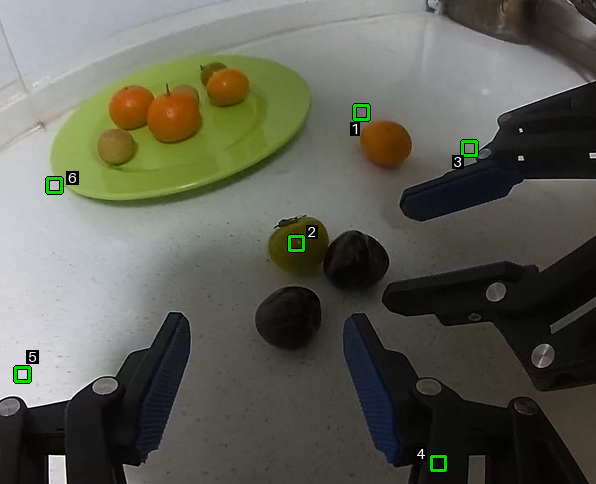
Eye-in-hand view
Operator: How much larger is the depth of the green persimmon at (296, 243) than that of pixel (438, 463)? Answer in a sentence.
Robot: The green persimmon at (296, 243) is farther from the camera than pixel (438, 463) by 10.5 centimetres.
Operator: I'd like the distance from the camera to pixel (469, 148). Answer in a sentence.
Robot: Pixel (469, 148) lies at roughly 24.6 centimetres from the camera.
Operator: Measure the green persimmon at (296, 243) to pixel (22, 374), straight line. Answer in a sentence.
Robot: The green persimmon at (296, 243) and pixel (22, 374) sit about 16.2 centimetres from each other.
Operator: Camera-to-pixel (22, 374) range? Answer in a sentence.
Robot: The scene depth at pixel (22, 374) is 12.9 centimetres.
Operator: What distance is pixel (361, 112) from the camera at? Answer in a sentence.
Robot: From the viewpoint of this photo, pixel (361, 112) is 27.5 centimetres away.
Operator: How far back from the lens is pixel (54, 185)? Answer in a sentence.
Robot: The distance between the lens and pixel (54, 185) is 22.5 centimetres.
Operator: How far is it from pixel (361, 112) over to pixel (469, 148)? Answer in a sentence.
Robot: The direct distance between pixel (361, 112) and pixel (469, 148) works out to 9.5 centimetres.
